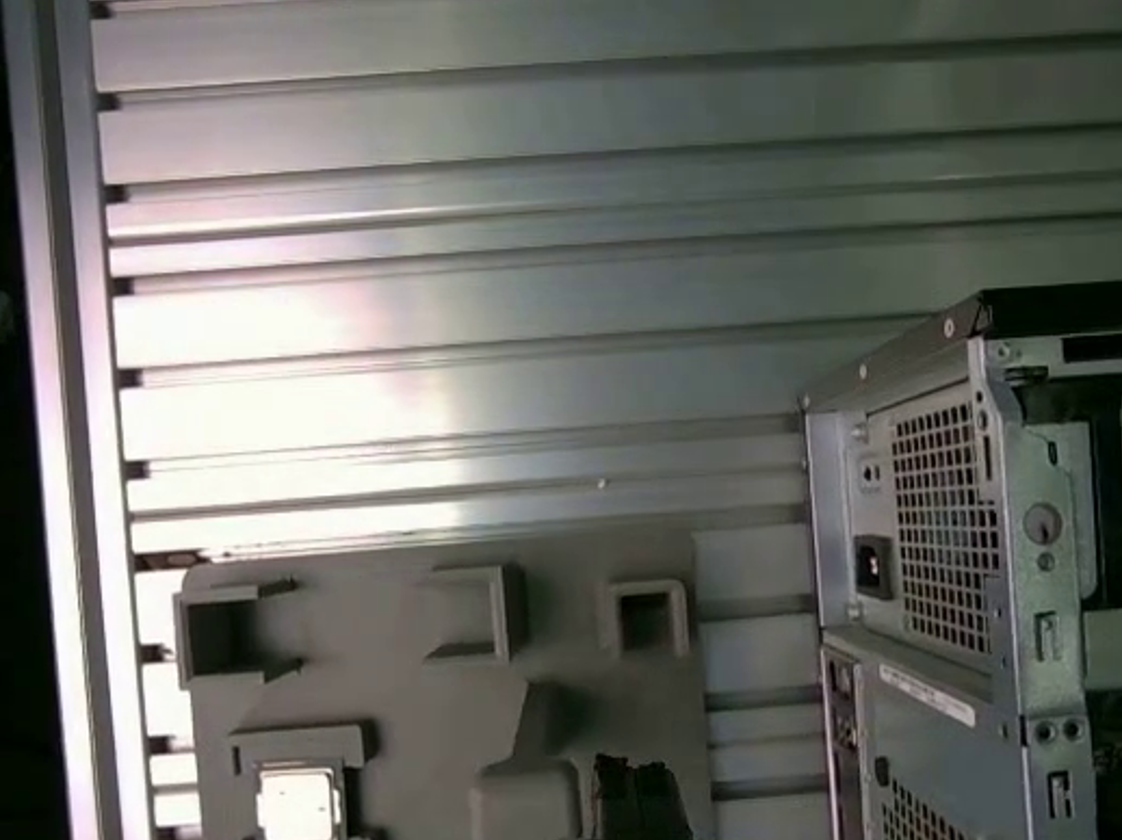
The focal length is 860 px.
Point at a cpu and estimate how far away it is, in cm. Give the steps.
Location: (302, 806)
Opposite edges: (256, 807), (341, 807)
Size in the image = 341 - 256 = 85 px
Physical size ≈ 3.5 cm
Distance = focal length * physical size / size in the image = 860 * 3.5 / 85 = 35.4 cm
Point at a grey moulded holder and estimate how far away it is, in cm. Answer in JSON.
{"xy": [562, 646], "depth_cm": 36.8}
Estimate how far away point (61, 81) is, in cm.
36.7
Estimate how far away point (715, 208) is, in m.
0.371
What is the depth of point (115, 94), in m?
0.369
